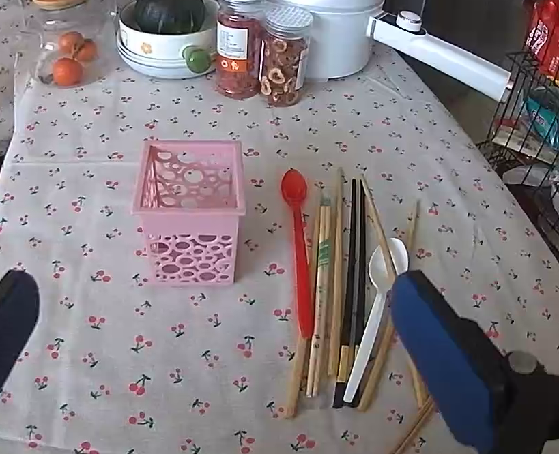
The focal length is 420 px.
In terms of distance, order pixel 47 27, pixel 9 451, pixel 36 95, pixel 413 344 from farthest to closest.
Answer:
pixel 36 95
pixel 47 27
pixel 9 451
pixel 413 344

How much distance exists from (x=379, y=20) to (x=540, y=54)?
0.254 m

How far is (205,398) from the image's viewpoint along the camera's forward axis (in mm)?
289

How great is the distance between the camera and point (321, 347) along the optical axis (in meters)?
0.322

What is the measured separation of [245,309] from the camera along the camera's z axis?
34.3 cm

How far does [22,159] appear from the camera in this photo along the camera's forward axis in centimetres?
40.1

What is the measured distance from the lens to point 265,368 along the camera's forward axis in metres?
0.311

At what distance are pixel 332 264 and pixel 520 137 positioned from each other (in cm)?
45.1

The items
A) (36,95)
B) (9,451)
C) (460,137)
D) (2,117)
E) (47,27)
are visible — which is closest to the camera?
(9,451)

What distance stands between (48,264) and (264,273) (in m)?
0.193

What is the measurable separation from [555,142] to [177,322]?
55.4 centimetres

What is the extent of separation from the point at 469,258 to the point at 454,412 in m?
0.356

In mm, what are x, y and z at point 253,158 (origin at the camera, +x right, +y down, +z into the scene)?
(-28, -75, 457)

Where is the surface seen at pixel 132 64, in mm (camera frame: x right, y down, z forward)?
(-195, -216, 507)

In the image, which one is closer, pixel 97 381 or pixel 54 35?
pixel 97 381

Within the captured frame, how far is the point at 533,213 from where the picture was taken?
59.9cm

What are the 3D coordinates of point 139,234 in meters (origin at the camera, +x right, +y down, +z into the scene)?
(-0.128, 0.009, 0.374)

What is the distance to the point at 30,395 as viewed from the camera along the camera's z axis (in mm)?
259

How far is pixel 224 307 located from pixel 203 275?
0.031 metres

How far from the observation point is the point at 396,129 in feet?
1.726

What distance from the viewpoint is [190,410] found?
28.1 centimetres

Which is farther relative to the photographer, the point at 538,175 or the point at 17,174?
the point at 538,175

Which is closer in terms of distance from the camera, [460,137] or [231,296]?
[231,296]
